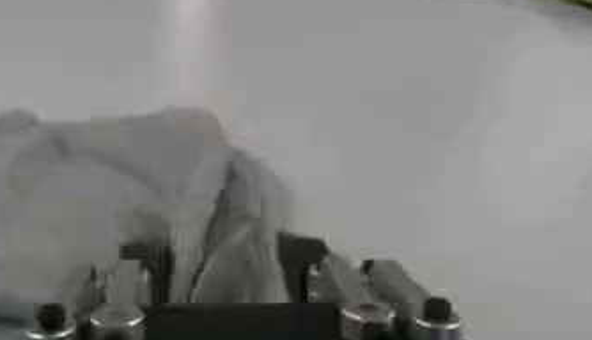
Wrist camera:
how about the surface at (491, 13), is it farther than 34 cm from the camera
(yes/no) Yes
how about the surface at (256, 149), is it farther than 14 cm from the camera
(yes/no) Yes
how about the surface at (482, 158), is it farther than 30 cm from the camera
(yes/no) Yes
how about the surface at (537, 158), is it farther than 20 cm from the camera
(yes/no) Yes
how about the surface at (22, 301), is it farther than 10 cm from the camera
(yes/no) Yes
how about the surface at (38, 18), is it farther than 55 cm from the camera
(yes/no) No
